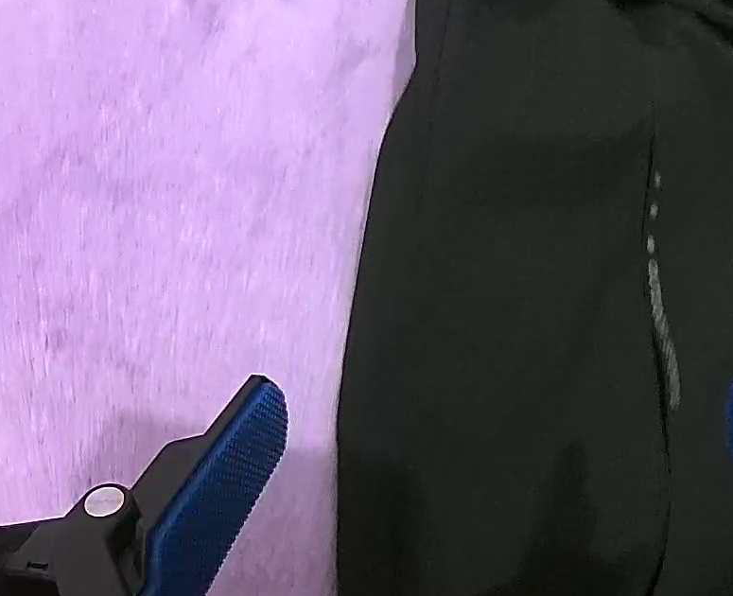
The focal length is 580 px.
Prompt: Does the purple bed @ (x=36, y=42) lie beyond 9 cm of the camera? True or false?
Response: true

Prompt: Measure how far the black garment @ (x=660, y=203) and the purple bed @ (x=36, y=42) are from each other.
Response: approximately 23.6 cm

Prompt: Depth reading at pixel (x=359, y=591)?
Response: approximately 14.5 cm

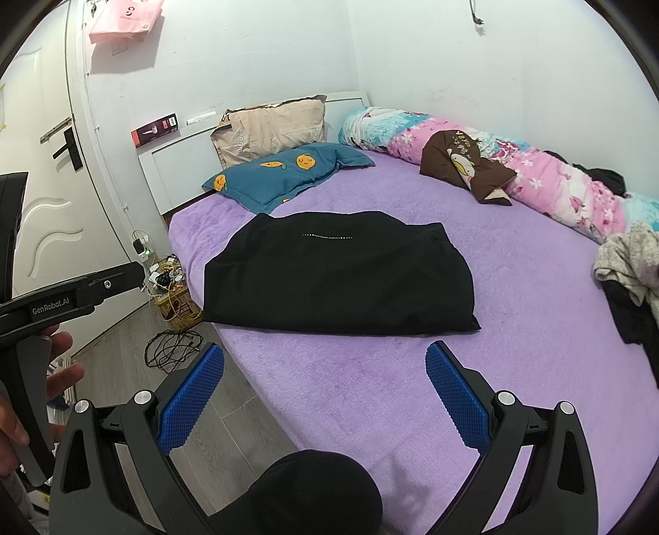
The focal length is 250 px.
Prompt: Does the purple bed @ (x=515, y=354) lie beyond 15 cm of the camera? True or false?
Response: true

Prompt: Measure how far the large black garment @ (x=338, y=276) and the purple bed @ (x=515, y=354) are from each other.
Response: approximately 37.4 cm

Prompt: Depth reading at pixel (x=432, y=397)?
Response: approximately 33.3 cm

